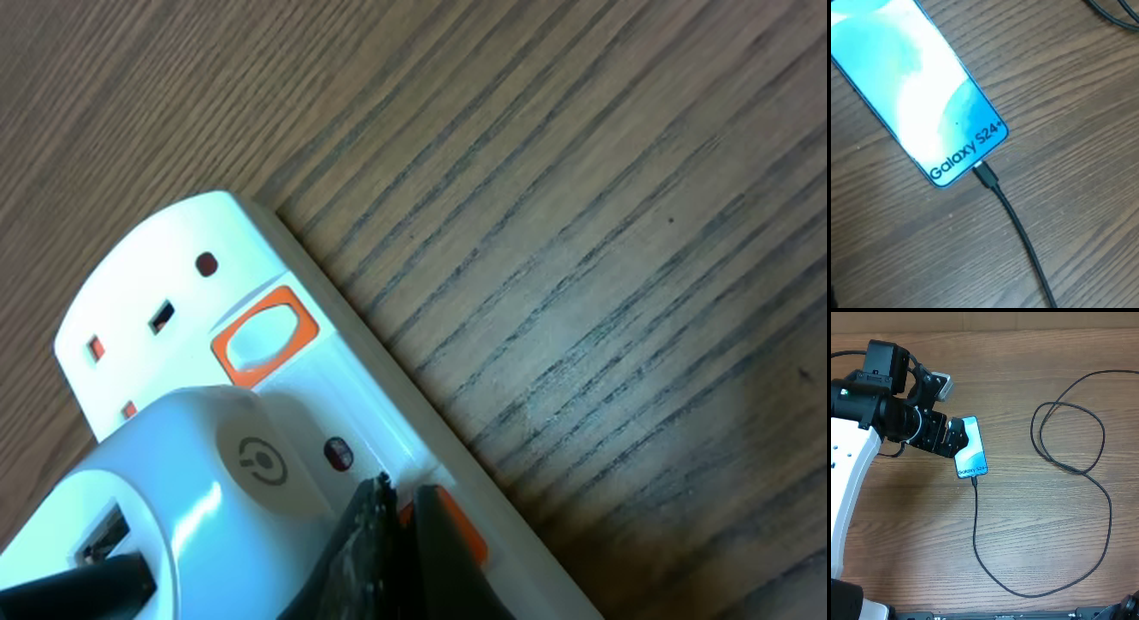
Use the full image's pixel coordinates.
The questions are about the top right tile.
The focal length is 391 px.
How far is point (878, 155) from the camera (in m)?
0.294
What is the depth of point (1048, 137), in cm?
33.9
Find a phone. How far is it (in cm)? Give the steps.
Position in the image: (906, 75)
Opposite edges: (870, 107), (950, 46)
Size in the image = √((950 − 870)² + (107 − 46)²) = 101 px
Real size ≈ 7.5 cm
Depth = focal length × real size ÷ size in the image = 391 × 7.5 ÷ 101 = 29.0 cm
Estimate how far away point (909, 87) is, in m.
0.292
